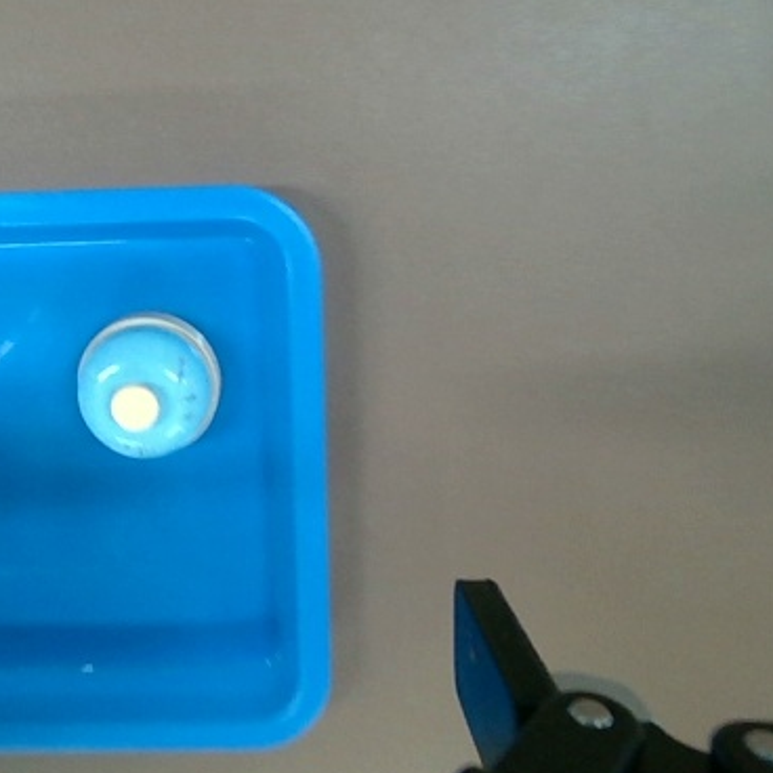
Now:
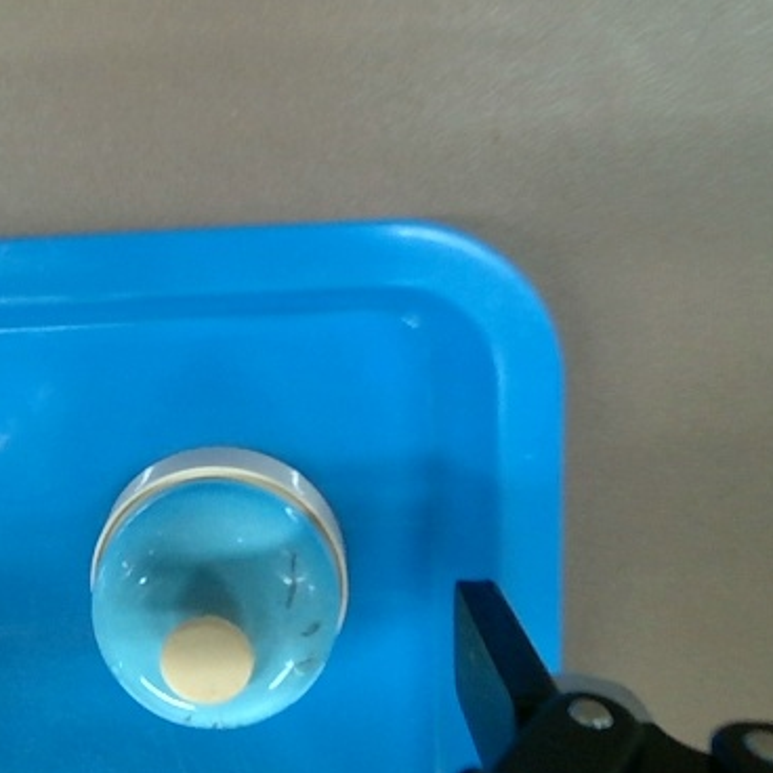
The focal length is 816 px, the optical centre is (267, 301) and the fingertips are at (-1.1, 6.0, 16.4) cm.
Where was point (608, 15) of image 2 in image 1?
[361, 79]
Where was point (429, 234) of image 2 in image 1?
[260, 194]
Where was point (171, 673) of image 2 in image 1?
[116, 412]
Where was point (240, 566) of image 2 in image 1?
[154, 362]
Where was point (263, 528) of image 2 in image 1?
[168, 346]
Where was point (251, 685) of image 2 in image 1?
[158, 422]
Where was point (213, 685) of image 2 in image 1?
[137, 419]
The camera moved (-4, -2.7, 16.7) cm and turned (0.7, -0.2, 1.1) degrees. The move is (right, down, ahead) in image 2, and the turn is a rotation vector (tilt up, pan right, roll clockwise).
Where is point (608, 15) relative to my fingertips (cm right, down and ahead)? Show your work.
Same point in image 1: (361, 79)
Lens distortion: small
Without the rotation = (361, 79) rotated by (-0.7, 0.2, -1.1) degrees = (359, 88)
Parallax in x = 359 - 608 = -249 px
Pixels from centre = 359 - 267 = 92 px
Depth = (focal length * move right - pixels from centre * move ahead) / parallax = (816 * (-4) - 92 * 16.7) / (-249) = (-3264 - 1536.4) / (-249) = -4800.4 / (-249) = 19.3 cm
Right of the camera = (x - centre x) * depth / focal length = (608 - 267) * 19.3 / 816 = 8.1 cm
Down from the camera = (y - centre y) * depth / focal length = (15 - 301) * 19.3 / 816 = -6.8 cm
Offset = (right, down, depth) - fingertips = (8.1, -6.8, 19.3) - (-1.1, 6.0, 16.4) = (9.2, -12.8, 2.9) cm
If I closed now, would that point be between the fingertips? no
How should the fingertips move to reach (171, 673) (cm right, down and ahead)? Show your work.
Same point in image 1: (116, 412)
Lens distortion: small
Without the rotation = (116, 412) rotated by (-0.7, 0.2, -1.1) degrees = (121, 425)
Parallax in y = 425 - 673 = -248 px
Pixels from centre = 425 - 301 = 124 px
Depth = (focal length * move down - pixels from centre * move ahead) / parallax = (816 * (-2.7) - 124 * 16.7) / (-248) = (-2203.2 - 2070.8) / (-248) = -4274 / (-248) = 17.2 cm
Right of the camera = (x - centre x) * depth / focal length = (171 - 267) * 17.2 / 816 = -2.0 cm
Down from the camera = (y - centre y) * depth / focal length = (673 - 301) * 17.2 / 816 = 7.8 cm
Offset = (right, down, depth) - fingertips = (-2.0, 7.8, 17.2) - (-1.1, 6.0, 16.4) = (-0.9, 1.8, 0.8) cm
If I closed now, would that point be between the fingertips? no
